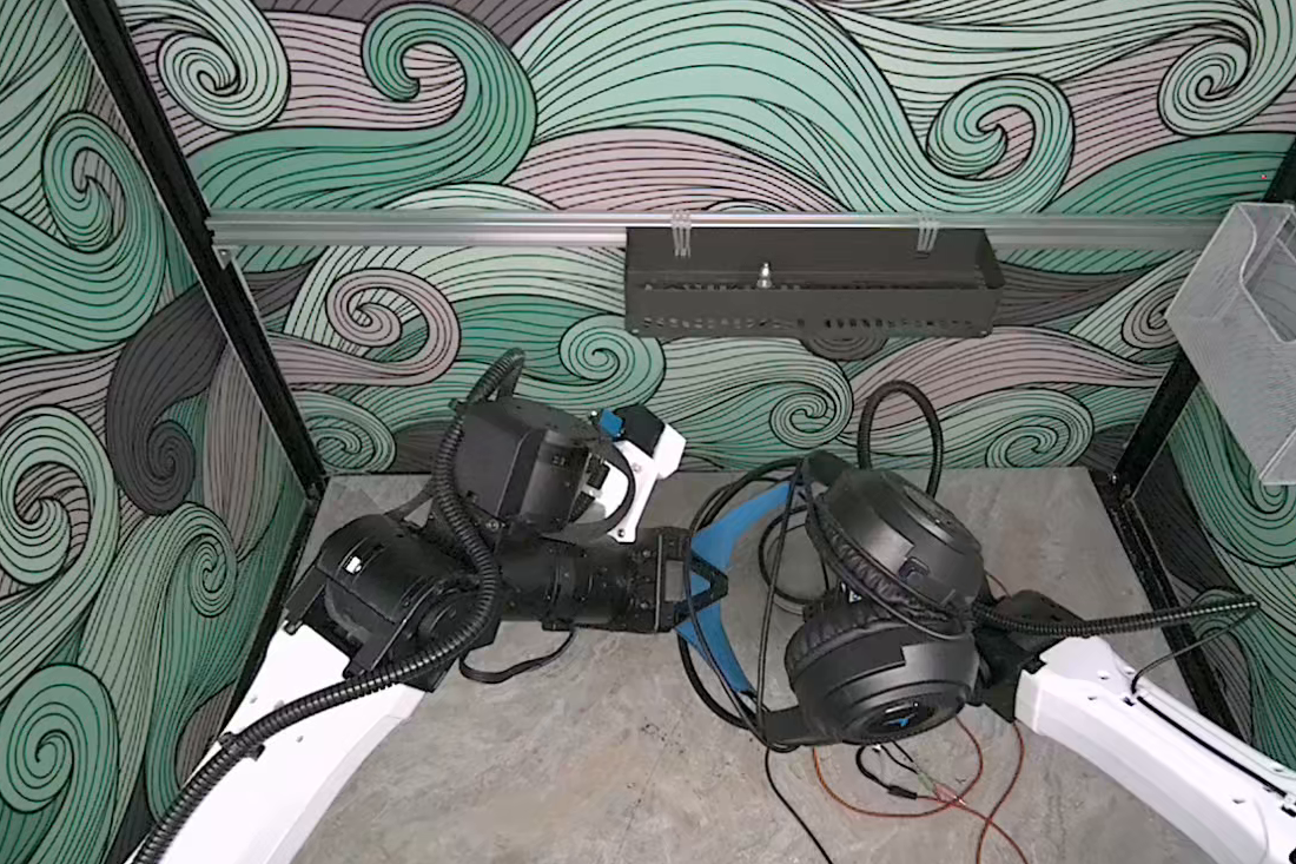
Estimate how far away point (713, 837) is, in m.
0.900
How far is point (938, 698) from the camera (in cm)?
45.0
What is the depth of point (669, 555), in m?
0.524
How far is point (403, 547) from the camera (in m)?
0.424
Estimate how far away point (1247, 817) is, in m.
0.454
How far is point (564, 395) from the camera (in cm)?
119.6
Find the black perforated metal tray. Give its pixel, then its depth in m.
(819, 282), 0.983 m
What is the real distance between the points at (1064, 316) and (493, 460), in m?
0.914
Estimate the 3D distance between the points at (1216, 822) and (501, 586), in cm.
40.9
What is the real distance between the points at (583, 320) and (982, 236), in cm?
48.8
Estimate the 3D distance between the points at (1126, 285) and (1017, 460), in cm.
29.6
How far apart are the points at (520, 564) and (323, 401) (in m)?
0.843
